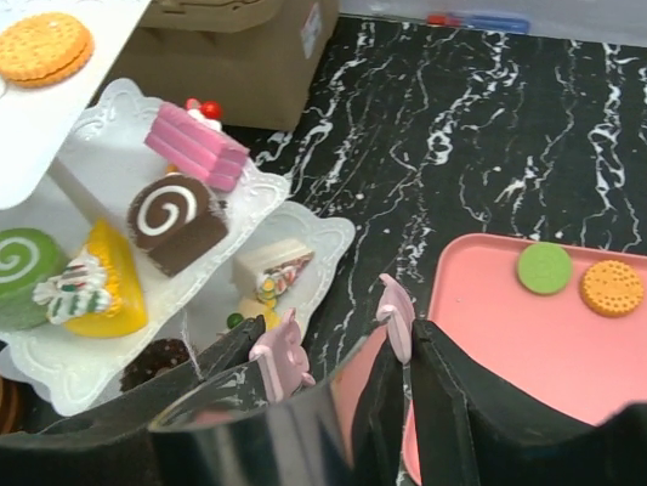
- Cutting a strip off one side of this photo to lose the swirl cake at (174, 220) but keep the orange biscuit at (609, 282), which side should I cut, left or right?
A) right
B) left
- B) left
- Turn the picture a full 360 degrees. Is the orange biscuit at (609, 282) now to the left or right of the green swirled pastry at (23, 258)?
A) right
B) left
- A) right
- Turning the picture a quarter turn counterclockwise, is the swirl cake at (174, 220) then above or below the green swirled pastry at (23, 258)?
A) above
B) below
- A) above
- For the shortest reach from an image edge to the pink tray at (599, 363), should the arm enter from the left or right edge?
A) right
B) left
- A) right
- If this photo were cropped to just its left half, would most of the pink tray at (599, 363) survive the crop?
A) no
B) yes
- A) no
